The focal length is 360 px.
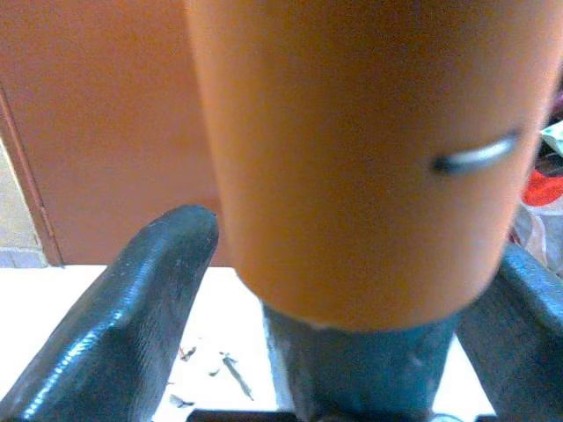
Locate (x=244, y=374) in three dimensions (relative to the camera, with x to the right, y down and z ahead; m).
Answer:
(-0.099, 0.399, 0.876)

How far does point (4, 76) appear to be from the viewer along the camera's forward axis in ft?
2.67

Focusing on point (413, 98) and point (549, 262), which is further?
point (549, 262)

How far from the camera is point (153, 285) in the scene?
6.5 centimetres

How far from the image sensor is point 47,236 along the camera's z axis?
1015 mm

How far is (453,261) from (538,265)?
0.114 feet

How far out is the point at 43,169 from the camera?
0.92m

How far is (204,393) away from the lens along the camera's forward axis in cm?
83.0

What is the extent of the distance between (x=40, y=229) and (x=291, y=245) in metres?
1.18

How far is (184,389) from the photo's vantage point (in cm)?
82.5

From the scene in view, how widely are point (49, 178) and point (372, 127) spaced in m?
1.10

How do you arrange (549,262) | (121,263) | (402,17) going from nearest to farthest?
(402,17)
(121,263)
(549,262)

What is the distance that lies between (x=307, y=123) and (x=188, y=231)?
48 millimetres

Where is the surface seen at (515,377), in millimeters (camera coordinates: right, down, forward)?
(41, 29, 63)

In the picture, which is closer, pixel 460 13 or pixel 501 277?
pixel 460 13

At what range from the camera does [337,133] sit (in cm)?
4.1

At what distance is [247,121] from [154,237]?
4.1 cm

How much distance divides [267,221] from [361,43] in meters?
0.03

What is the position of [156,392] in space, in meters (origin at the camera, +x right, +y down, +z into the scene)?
(-0.025, 0.035, 0.068)

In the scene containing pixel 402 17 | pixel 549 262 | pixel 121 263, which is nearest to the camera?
pixel 402 17

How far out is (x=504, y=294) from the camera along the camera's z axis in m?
0.07

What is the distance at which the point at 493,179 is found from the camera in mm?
49

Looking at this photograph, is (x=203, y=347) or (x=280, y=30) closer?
(x=280, y=30)
